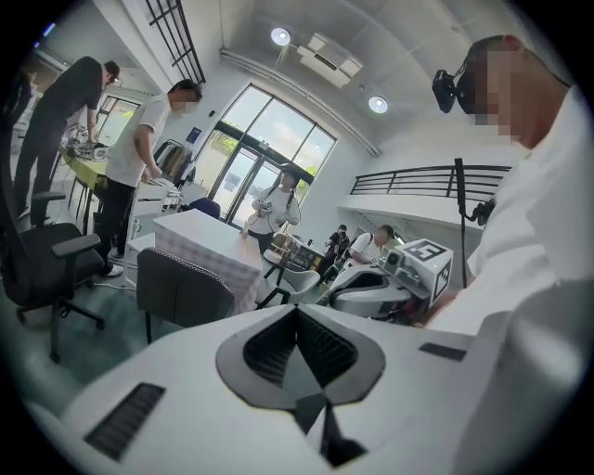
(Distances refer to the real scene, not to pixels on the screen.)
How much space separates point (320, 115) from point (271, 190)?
4219mm

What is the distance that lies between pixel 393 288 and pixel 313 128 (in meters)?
5.312

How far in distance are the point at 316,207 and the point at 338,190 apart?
3.238 ft

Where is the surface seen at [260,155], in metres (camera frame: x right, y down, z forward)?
(-1.089, -2.455, 3.785)

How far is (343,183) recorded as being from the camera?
4.442 meters

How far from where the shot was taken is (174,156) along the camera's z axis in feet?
8.400

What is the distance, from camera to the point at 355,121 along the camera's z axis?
3762mm

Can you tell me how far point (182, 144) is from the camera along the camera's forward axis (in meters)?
2.737

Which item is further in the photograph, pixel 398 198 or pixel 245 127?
pixel 245 127

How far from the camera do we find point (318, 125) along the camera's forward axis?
3937mm

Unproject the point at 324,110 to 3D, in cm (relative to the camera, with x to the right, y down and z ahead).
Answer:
(86.8, -398.4, 348.7)

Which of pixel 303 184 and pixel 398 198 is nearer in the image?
pixel 398 198

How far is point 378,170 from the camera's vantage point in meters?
3.831

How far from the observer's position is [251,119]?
3412mm

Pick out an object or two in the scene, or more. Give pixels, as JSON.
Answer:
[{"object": "chair", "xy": [181, 289]}]

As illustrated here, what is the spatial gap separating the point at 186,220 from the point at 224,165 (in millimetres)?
3620

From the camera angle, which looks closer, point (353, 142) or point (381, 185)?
point (381, 185)

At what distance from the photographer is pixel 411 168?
2819mm
